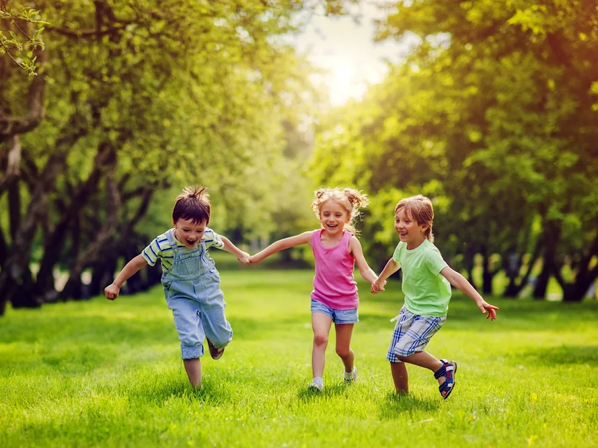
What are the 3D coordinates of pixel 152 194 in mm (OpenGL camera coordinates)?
(-6005, 1212, -25578)

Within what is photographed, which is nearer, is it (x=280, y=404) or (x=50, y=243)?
(x=280, y=404)

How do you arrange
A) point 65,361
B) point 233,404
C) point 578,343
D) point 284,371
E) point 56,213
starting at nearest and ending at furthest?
point 233,404, point 284,371, point 65,361, point 578,343, point 56,213

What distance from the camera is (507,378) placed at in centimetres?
751

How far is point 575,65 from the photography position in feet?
48.5

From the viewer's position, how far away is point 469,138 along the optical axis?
20.0m

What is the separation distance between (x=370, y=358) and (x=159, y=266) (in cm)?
3154

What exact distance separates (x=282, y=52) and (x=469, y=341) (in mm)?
7796

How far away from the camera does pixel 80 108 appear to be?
14158 mm

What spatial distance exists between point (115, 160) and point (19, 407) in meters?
13.7

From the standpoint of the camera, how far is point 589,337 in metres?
13.7

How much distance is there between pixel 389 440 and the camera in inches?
171

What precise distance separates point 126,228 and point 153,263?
21.1 metres

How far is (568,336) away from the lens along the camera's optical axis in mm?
14040

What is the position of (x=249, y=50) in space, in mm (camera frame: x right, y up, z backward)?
(-1035, 3621, -12989)

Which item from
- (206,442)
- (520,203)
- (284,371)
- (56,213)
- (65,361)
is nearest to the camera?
(206,442)

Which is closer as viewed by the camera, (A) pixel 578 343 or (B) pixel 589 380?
(B) pixel 589 380

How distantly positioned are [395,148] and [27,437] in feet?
59.8

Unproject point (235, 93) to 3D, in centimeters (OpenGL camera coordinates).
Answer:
(-151, 313, -1489)

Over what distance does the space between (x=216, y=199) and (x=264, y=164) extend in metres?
7.10

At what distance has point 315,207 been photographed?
661 cm

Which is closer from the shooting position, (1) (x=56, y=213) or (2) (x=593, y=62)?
(2) (x=593, y=62)

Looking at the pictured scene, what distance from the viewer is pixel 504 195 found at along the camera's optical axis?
62.4 ft
